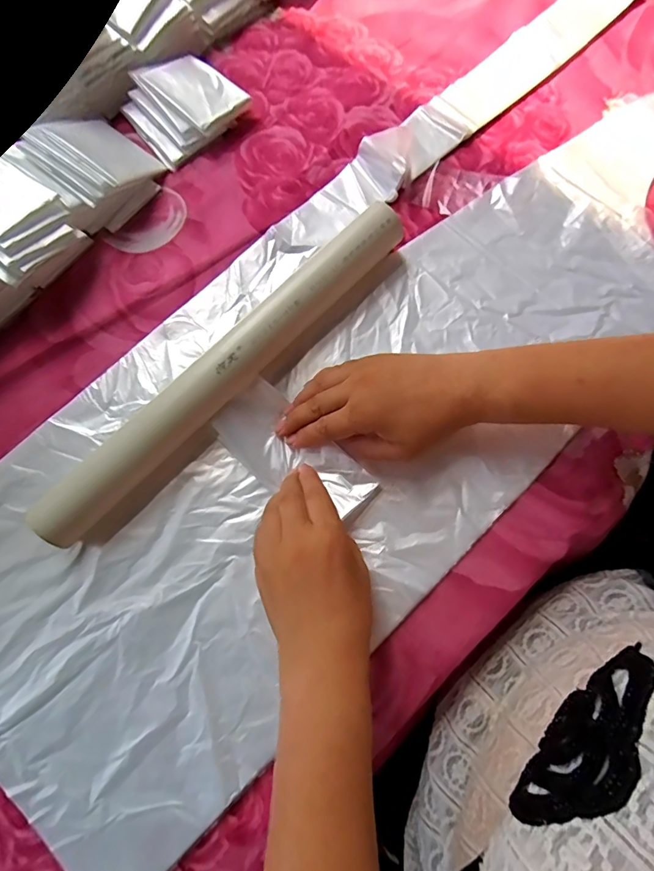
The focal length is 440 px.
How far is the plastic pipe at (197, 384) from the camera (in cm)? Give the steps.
Opposite edges: (40, 538), (395, 215)
True size ≈ 37.0 cm
Size in pixels = √((395 - 40)² + (538 - 215)²) = 480 px
Distance = focal length × true size / size in pixels = 440 × 37.0 / 480 = 33.9 cm
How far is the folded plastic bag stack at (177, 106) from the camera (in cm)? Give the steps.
Opposite edges: (143, 142), (225, 76)
True size ≈ 9.8 cm
Size in pixels = √((225 - 143)² + (142 - 76)²) = 105 px
Distance = focal length × true size / size in pixels = 440 × 9.8 / 105 = 41.1 cm
